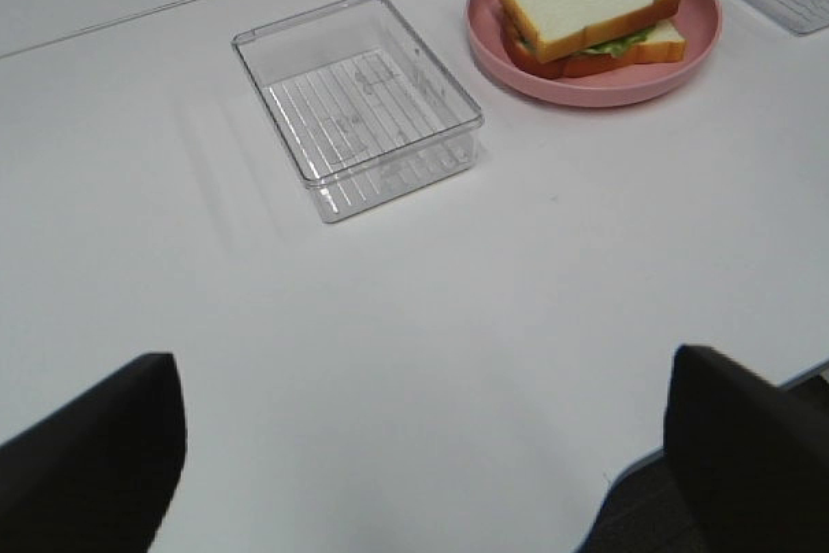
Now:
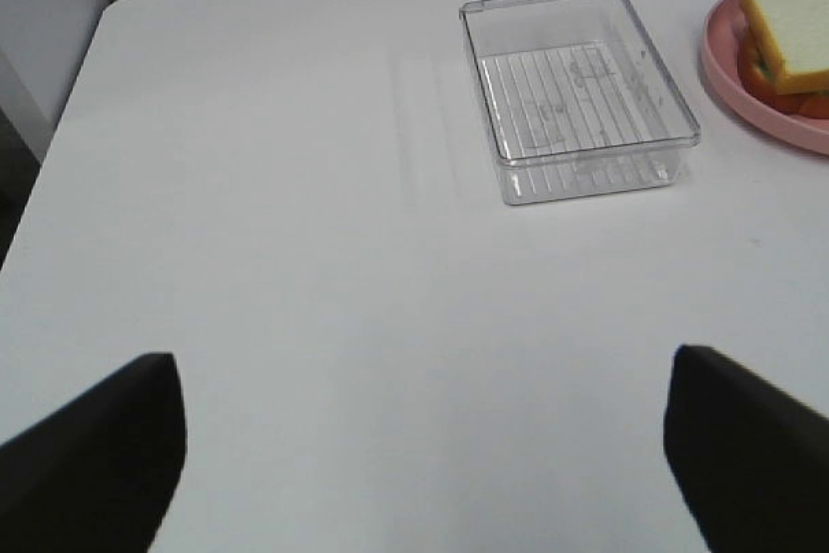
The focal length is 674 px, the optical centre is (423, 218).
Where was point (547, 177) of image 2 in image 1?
[358, 187]
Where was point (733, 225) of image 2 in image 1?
[533, 189]
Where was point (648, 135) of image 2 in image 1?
[441, 125]
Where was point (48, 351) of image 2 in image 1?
out of view
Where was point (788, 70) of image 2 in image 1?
[544, 40]
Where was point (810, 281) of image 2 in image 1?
[607, 222]
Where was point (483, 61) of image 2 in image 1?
[269, 88]
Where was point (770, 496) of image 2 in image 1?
on the gripper
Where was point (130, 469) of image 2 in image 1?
on the gripper
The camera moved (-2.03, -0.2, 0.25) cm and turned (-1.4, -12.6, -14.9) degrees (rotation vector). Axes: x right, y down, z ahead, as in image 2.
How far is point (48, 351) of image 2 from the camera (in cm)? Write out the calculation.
In image 1: out of view, so can't triangulate
Depth by eye ≈ 42.0 cm
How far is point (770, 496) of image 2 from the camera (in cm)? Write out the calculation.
In image 1: it moves with the camera, so can't triangulate
Depth by eye ≈ 9.1 cm
